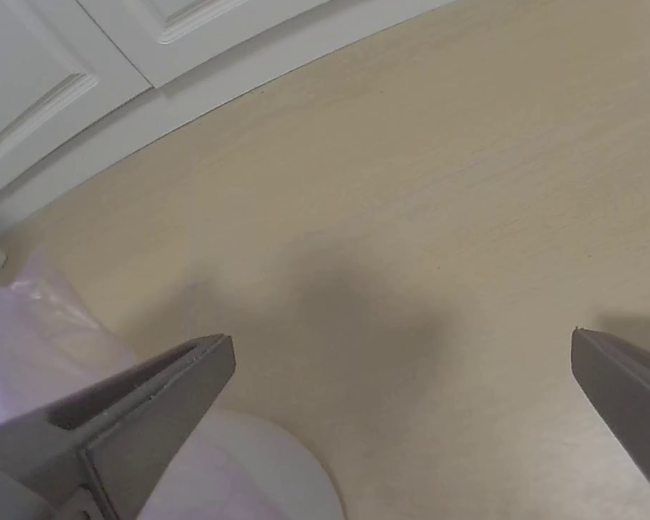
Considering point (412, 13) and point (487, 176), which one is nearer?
point (487, 176)

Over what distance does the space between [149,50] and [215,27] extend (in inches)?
3.49

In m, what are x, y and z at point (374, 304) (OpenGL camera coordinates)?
(0.041, -0.038, -0.314)

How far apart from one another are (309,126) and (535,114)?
0.255m

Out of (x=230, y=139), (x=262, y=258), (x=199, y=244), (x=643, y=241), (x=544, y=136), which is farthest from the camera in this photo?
(x=230, y=139)

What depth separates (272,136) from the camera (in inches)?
17.18

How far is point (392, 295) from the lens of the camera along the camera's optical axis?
30.9 centimetres

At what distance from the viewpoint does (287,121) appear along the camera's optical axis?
1.437ft

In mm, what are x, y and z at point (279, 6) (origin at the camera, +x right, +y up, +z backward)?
(-65, 290, -370)

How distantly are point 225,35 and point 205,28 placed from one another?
27 millimetres

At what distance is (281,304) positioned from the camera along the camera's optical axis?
0.351m

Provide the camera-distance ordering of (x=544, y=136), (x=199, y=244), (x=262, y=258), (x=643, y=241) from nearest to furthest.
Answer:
(x=643, y=241) < (x=544, y=136) < (x=262, y=258) < (x=199, y=244)

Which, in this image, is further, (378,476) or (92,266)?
(92,266)

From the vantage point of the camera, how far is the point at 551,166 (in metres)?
0.282

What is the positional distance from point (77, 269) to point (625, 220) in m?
0.658

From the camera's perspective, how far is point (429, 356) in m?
0.282

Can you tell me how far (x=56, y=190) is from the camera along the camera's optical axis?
23.14 inches

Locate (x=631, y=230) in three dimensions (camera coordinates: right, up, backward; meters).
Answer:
(0.244, 0.010, -0.236)

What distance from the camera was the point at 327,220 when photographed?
0.362 metres

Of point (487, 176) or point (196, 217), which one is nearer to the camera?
point (487, 176)

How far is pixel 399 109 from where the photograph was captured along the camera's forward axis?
374 mm

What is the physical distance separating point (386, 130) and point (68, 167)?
52.3 centimetres

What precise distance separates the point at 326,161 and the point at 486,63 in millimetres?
216
